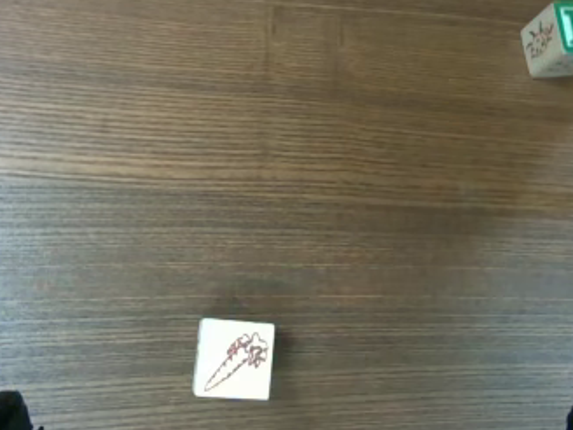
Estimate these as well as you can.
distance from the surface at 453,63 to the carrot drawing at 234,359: 19.4 centimeters.
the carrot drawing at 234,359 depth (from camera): 22.3 centimeters.
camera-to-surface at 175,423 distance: 24.3 centimeters.
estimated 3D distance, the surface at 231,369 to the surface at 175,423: 4.4 centimeters.
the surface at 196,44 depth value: 28.0 centimeters.
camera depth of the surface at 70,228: 25.2 centimeters.
